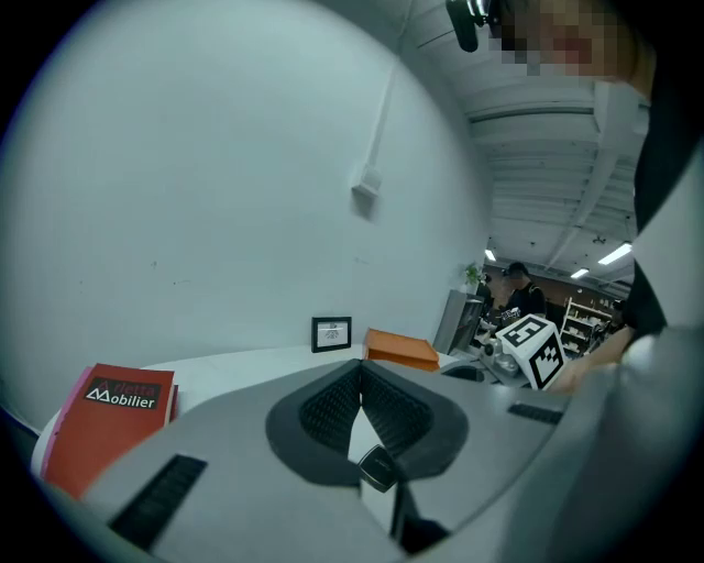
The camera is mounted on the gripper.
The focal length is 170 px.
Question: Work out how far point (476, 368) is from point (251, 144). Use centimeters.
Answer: around 63.9 cm

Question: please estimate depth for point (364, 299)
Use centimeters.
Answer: around 64.2 cm

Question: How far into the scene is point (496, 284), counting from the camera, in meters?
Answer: around 3.716 m

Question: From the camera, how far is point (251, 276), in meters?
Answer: around 0.388 m

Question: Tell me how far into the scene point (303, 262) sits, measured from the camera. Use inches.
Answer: around 18.3 in

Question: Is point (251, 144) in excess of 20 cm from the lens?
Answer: yes

